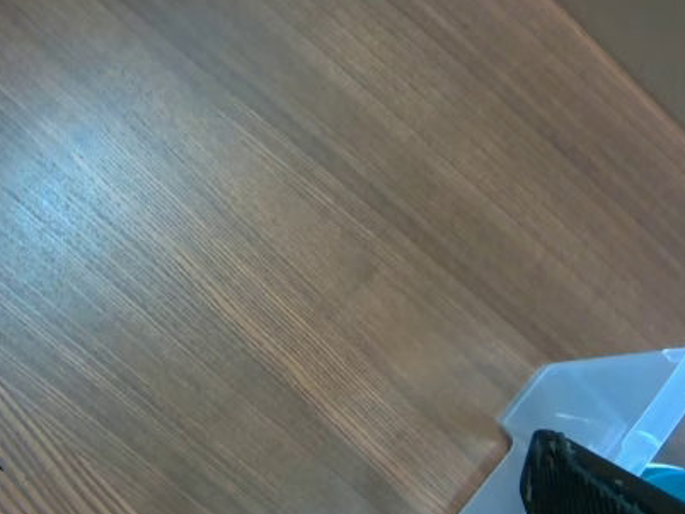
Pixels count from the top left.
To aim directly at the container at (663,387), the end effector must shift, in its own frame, down.
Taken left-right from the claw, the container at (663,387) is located 19.3 centimetres right.
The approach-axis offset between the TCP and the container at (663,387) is 14.0 centimetres.
